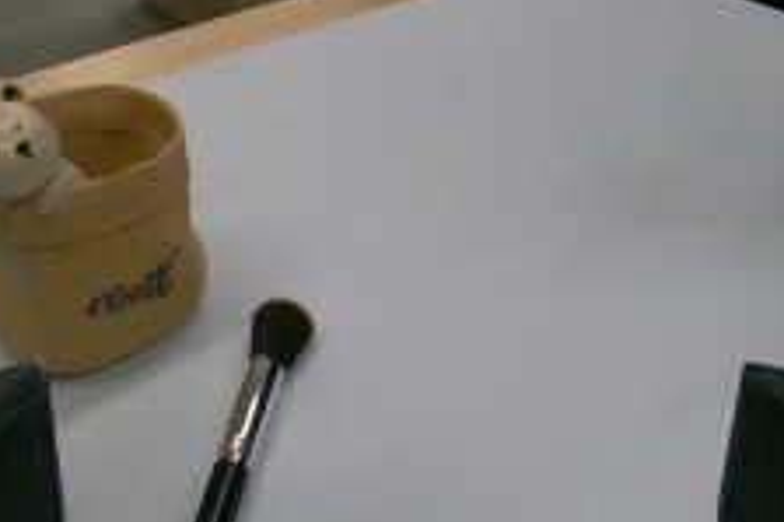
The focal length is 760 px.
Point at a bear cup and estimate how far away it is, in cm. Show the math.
Pixel: (85, 257)
Edge pixels: (41, 95), (128, 355)
Size in pixels = √((128 − 41)² + (355 − 95)²) = 274 px
True size ≈ 9.8 cm
Distance from the camera = focal length × true size / size in pixels = 760 × 9.8 / 274 = 27.2 cm
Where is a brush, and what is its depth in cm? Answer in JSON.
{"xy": [225, 495], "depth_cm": 23.4}
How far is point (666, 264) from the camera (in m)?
0.333
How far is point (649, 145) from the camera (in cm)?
40.4
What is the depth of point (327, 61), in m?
0.470
